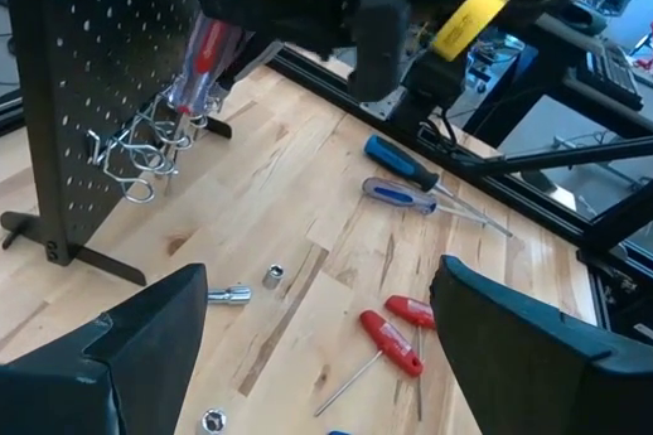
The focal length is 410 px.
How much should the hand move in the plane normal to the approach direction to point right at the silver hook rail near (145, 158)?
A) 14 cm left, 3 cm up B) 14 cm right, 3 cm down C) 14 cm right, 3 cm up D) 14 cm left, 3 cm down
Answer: D)
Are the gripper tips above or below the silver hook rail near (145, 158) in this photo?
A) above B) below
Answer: B)
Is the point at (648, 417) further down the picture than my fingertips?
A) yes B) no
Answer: A)
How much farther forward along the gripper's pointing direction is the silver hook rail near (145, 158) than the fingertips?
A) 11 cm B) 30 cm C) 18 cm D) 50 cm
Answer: B)
